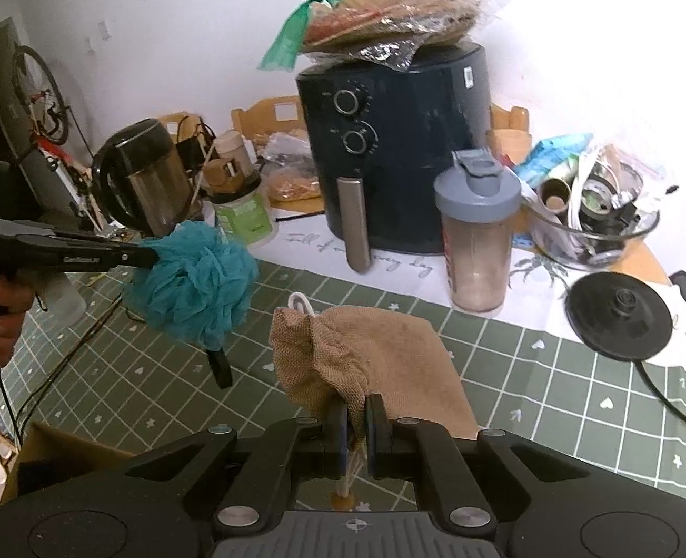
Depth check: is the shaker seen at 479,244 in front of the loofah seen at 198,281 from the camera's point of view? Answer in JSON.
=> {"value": false}
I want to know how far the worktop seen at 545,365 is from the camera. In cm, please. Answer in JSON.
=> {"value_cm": 37.4}
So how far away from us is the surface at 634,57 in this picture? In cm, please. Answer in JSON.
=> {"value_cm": 44.2}
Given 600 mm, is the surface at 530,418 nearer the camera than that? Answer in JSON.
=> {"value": true}
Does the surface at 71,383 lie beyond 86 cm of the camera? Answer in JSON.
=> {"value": false}
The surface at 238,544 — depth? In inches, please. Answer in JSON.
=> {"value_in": 2.0}
